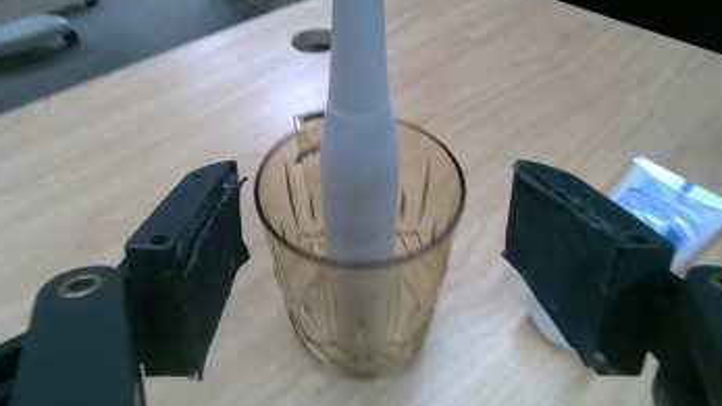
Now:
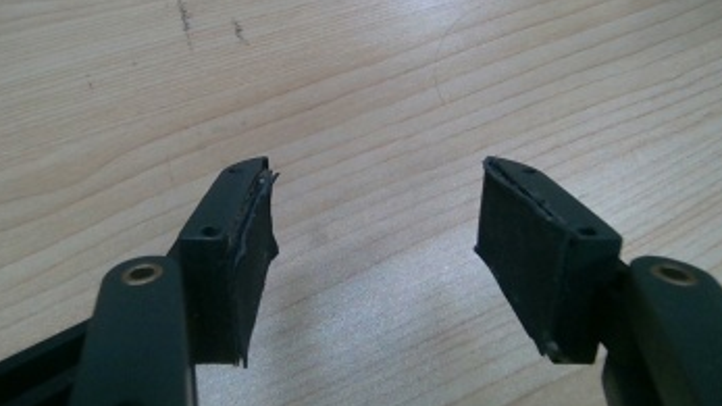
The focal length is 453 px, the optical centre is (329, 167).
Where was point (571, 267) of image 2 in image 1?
on the gripper
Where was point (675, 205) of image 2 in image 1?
out of view
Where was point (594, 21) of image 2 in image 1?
out of view
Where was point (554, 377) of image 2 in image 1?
out of view
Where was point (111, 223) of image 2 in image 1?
out of view
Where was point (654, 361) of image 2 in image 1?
on the gripper
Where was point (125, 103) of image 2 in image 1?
out of view
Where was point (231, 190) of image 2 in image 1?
on the gripper
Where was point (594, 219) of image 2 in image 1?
on the gripper
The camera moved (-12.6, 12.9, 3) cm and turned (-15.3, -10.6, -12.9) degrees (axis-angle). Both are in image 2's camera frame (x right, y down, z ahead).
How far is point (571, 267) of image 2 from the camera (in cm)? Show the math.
In image 1: it moves with the camera, so can't triangulate
Estimated depth ≈ 7.1 cm
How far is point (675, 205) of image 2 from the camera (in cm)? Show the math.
In image 1: out of view, so can't triangulate
Estimated depth ≈ 14.2 cm
